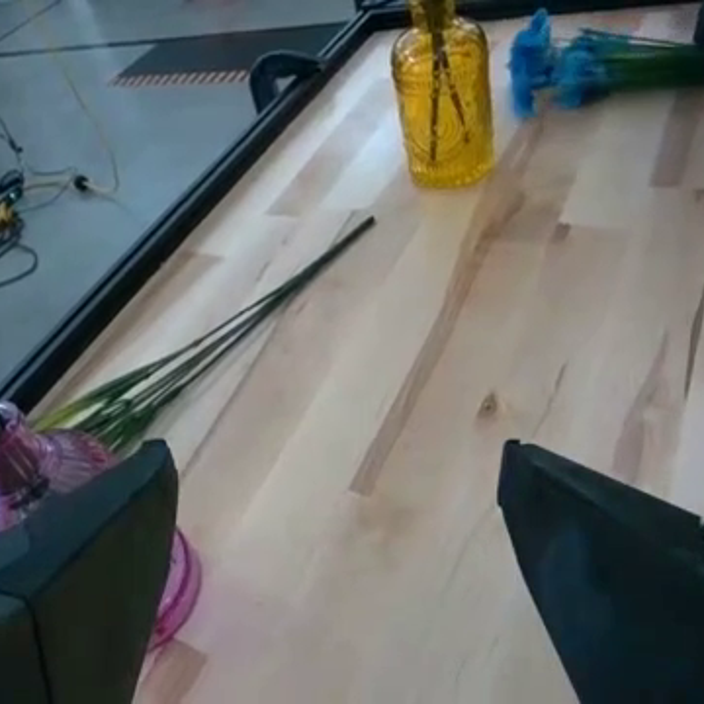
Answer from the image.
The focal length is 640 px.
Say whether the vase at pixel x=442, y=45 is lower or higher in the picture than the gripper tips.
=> higher
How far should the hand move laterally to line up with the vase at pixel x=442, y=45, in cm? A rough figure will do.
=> 9 right
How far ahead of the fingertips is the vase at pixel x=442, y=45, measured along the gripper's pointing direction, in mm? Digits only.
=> 356
